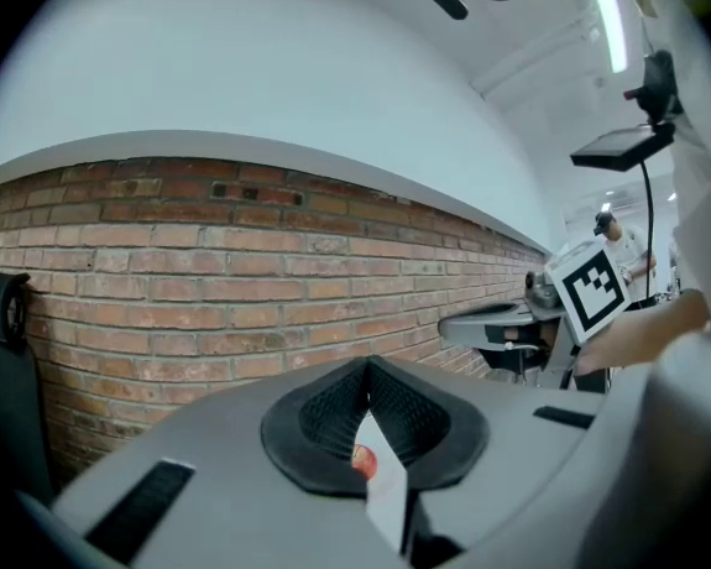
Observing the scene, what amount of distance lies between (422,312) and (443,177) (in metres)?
0.474

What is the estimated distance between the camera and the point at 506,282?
105.6cm

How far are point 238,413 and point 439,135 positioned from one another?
87.7 cm

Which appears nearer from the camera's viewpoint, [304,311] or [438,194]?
[304,311]

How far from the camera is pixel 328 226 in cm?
48.7

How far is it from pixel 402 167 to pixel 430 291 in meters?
0.436

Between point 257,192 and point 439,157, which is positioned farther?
point 439,157

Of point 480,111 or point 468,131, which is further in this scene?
point 480,111

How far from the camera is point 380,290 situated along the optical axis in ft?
1.817

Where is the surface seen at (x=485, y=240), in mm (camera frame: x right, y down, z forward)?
(745, -247, 912)

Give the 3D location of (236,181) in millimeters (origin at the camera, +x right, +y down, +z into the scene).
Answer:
(-293, -246, 378)

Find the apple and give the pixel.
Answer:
[365,457]

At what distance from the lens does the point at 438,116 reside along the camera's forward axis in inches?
22.45

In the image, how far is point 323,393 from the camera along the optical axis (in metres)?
0.076

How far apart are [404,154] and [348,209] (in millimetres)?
233

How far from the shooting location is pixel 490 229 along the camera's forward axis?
0.960 metres

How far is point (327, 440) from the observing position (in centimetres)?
7.5

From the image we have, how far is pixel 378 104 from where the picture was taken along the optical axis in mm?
416
